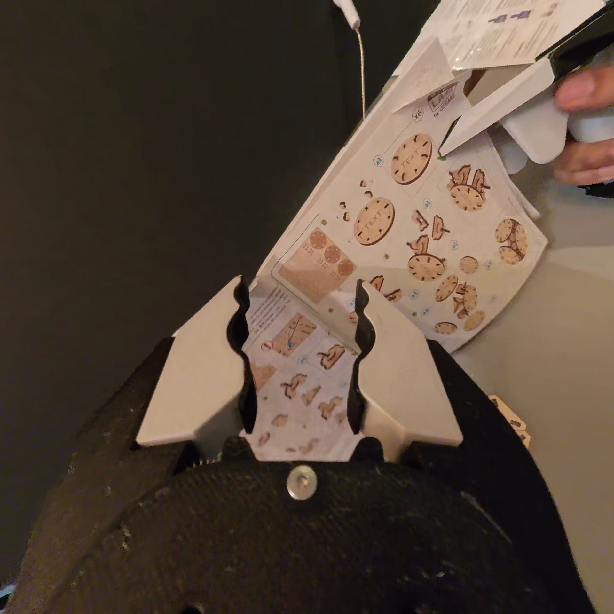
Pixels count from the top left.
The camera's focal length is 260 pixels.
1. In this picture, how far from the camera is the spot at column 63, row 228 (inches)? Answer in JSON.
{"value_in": 5}
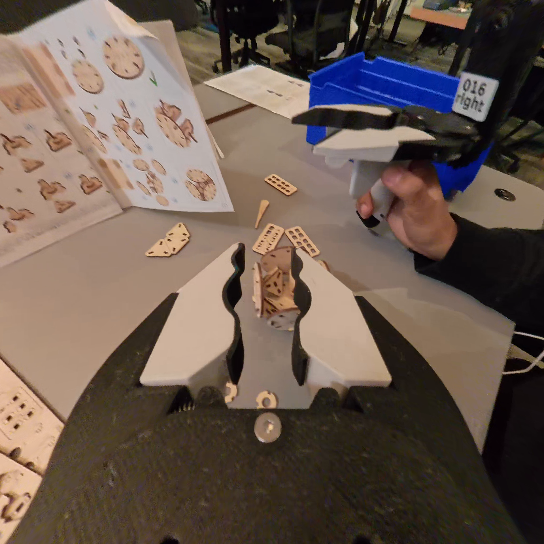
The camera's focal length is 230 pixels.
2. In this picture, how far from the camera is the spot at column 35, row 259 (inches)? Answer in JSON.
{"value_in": 10}
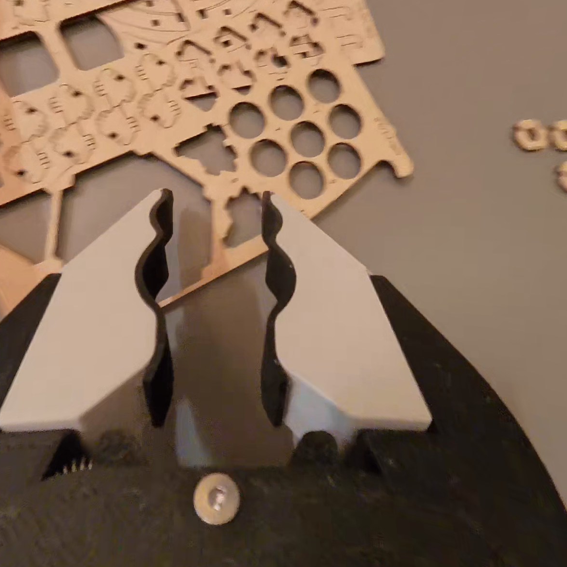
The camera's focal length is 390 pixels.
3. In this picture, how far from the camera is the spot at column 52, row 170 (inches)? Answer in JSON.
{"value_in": 5}
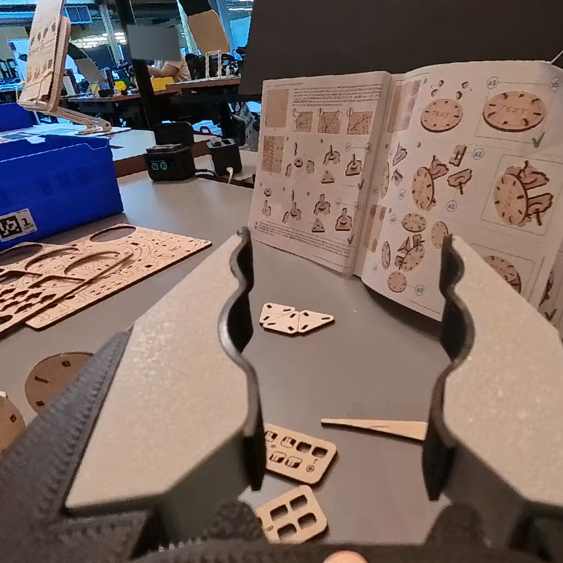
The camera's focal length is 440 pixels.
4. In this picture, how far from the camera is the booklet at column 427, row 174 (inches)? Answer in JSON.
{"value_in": 12}
